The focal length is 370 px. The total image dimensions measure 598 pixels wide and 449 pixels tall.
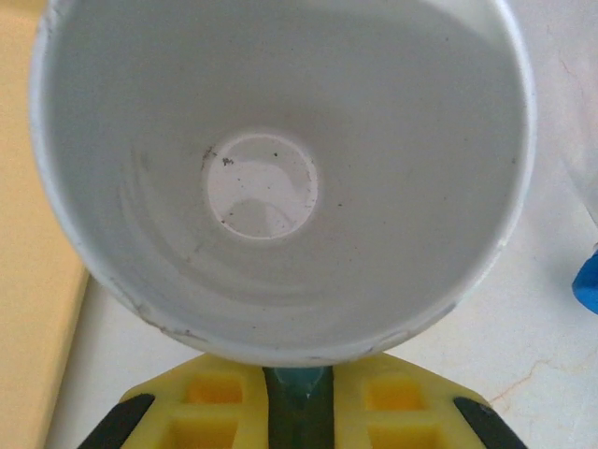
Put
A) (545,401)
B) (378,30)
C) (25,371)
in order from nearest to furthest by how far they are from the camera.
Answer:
(378,30), (25,371), (545,401)

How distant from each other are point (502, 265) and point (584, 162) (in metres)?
0.072

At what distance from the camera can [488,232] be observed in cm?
6.3

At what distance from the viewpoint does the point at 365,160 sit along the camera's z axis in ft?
0.380

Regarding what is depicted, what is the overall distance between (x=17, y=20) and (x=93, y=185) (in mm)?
154

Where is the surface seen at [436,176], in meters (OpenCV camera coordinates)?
(0.032, -0.011, 0.085)

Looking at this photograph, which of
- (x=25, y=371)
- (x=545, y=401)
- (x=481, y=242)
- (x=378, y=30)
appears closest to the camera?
(x=481, y=242)

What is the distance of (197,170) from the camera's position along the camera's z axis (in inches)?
5.40

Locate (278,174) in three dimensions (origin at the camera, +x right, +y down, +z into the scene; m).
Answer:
(-0.008, -0.021, 0.154)

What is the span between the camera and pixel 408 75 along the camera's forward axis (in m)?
0.088

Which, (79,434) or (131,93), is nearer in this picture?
(131,93)

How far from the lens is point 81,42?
0.063m

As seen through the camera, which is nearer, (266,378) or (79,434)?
(266,378)

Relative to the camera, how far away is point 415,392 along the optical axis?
0.223 ft

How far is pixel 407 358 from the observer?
161 millimetres

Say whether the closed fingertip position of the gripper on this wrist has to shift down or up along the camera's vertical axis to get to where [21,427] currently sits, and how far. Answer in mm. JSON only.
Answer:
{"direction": "down", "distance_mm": 44}

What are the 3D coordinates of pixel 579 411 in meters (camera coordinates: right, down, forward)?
(0.129, 0.085, 0.166)

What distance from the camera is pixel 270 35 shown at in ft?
0.325

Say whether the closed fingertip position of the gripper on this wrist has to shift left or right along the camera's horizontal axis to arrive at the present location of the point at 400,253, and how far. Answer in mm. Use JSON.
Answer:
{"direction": "right", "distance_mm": 22}

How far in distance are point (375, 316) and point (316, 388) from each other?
2.1 cm

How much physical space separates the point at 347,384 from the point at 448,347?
11.5cm

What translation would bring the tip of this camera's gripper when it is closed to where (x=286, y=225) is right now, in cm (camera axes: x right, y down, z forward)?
(-0.6, -3.3, 5.7)

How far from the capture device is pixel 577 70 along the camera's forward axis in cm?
19.3

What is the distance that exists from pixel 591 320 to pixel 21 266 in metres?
0.255

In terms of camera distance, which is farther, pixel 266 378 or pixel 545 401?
pixel 545 401

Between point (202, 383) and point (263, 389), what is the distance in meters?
0.013

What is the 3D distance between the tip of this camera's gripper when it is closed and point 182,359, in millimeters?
78
